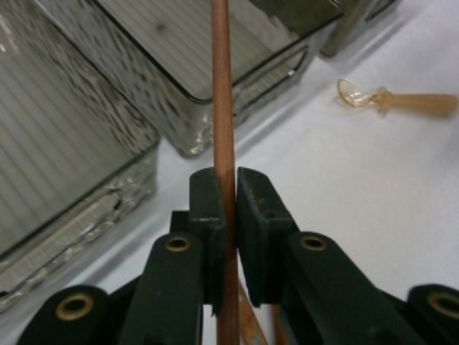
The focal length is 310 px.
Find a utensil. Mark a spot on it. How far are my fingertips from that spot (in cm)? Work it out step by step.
Where the fingertips would meet: pixel (229, 190), depth ≈ 11.2 cm
Utensil: pixel (438, 104), depth ≈ 29.1 cm
Forward = object depth - fingertip depth = 29.1 - 11.2 = 17.9 cm
Right of the fingertips ≈ 21.6 cm
Down from the fingertips ≈ -7.1 cm
Straight-line distance = sqrt(forward^2 + right^2 + down^2) = sqrt(17.9^2 + 21.6^2 + (-7.1)^2) = 28.9 cm
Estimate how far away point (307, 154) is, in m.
0.266
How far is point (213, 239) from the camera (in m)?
0.072
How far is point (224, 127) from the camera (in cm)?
9.3
